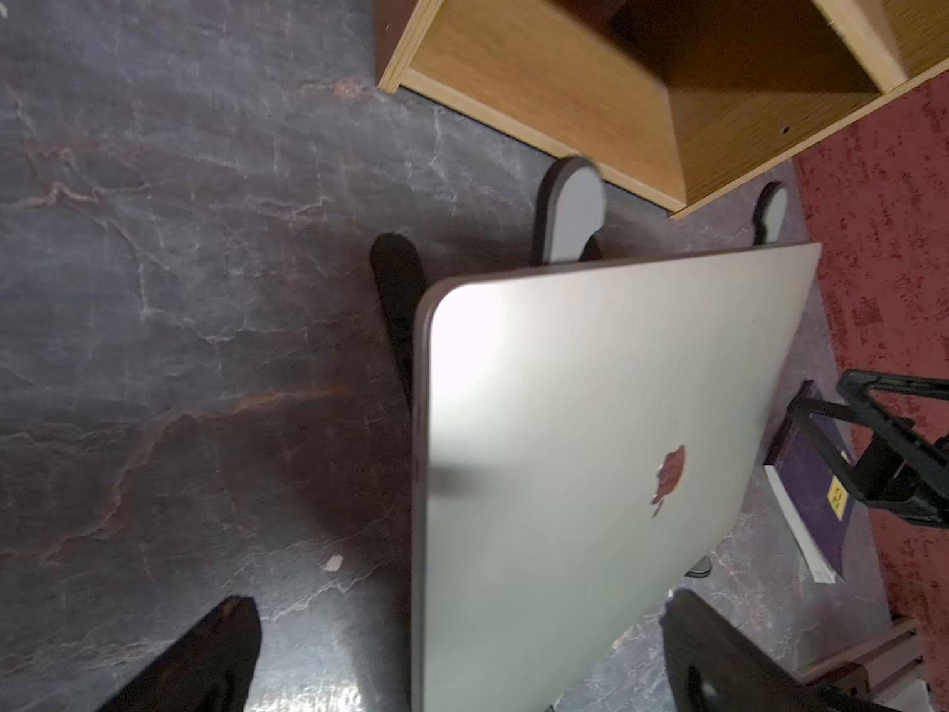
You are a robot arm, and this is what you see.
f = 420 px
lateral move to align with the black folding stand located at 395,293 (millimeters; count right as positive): -35
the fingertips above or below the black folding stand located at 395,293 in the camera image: below
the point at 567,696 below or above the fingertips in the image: below
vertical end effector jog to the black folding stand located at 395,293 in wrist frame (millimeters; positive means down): -20
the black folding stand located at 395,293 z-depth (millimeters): 231
